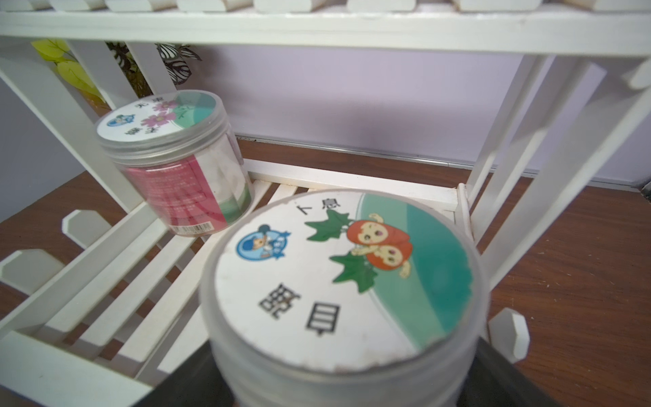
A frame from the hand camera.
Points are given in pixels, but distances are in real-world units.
distance between pixel [197, 214] and pixel [115, 103]:
10 cm
distance camera to pixel [197, 214]:
19 cm
range pixel [286, 128] to pixel [147, 33]:
51 cm
shallower of pixel [286, 128] and pixel [115, 103]:
pixel [115, 103]
more distant of pixel [147, 33] / pixel [500, 190]:
pixel [500, 190]
